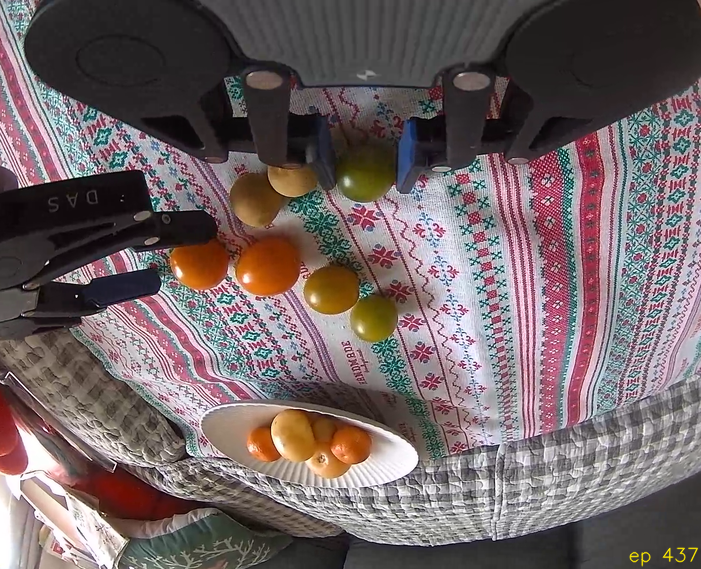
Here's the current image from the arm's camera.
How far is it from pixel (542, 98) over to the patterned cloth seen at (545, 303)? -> 16.8 centimeters.
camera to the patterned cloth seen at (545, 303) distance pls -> 19.5 centimeters.
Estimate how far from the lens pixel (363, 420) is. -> 24.9 centimeters.
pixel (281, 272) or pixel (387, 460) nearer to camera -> Pixel (281, 272).
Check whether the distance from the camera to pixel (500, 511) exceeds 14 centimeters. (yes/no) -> Yes.
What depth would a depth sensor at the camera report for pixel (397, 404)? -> 29.9 centimeters.
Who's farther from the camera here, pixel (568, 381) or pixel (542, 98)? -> Pixel (568, 381).
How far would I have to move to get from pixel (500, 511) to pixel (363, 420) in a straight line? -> 26.9 centimeters.
